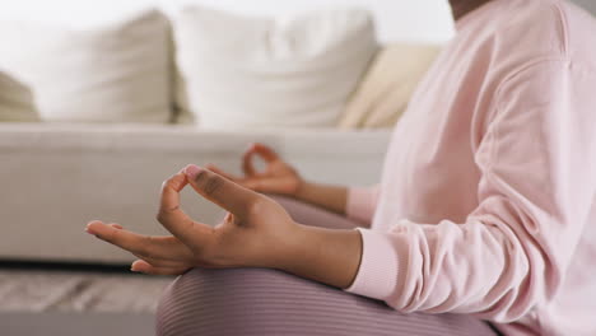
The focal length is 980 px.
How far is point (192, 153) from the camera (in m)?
1.950
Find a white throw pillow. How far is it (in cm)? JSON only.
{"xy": [269, 68], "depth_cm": 239.9}
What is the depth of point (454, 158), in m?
0.835
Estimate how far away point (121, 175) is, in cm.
197.0
